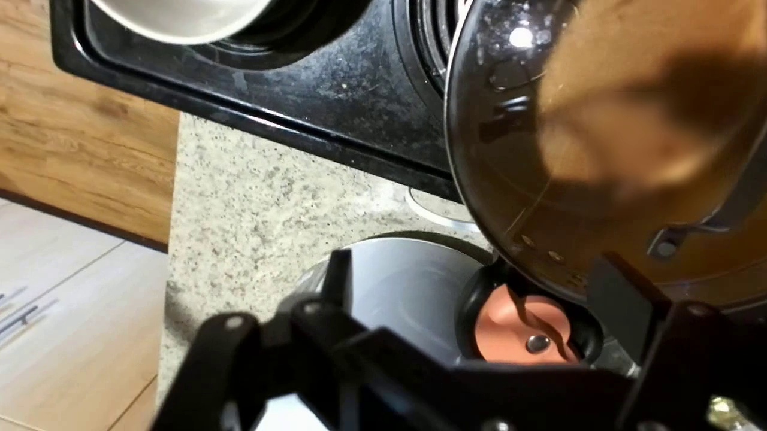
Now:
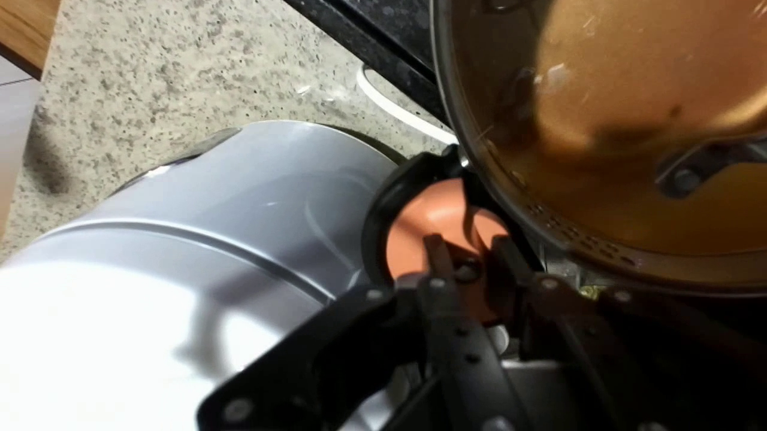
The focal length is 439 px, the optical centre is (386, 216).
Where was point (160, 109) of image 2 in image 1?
[260, 258]
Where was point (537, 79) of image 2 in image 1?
[545, 164]
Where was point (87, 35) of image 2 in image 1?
[196, 220]
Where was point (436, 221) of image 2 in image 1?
[502, 317]
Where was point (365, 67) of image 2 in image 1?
[410, 189]
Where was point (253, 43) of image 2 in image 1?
[318, 191]
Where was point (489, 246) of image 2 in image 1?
[547, 321]
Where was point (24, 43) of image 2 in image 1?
[111, 215]
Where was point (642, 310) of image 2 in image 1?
on the gripper
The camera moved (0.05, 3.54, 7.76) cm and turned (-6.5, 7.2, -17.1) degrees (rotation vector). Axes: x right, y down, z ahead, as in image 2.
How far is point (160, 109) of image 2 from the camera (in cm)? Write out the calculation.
Match in image 1: (260, 258)
Lens distortion: small
Corrected for the turn = (260, 258) rotated by (6.5, -7.2, 17.1) degrees = (199, 160)
Disparity in y = 160 - 109 = 51 px
Pixels from centre = 160 - 216 = -56 px
Depth = (focal length · move down - pixels from centre · move ahead) / disparity = (439 · 3.54 - (-56) · 7.76) / 51 = (1554.06 - (-434.56)) / 51 = 1988.62 / 51 = 39.0 cm
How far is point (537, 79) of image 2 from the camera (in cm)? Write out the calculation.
Match in image 1: (545, 164)
Lens distortion: small
Corrected for the turn = (545, 164) rotated by (6.5, -7.2, 17.1) degrees = (503, 157)
Disparity in y = 157 - 79 = 78 px
Pixels from centre = 157 - 216 = -59 px
Depth = (focal length · move down - pixels from centre · move ahead) / disparity = (439 · 3.54 - (-59) · 7.76) / 78 = (1554.06 - (-457.84)) / 78 = 2011.9 / 78 = 25.8 cm
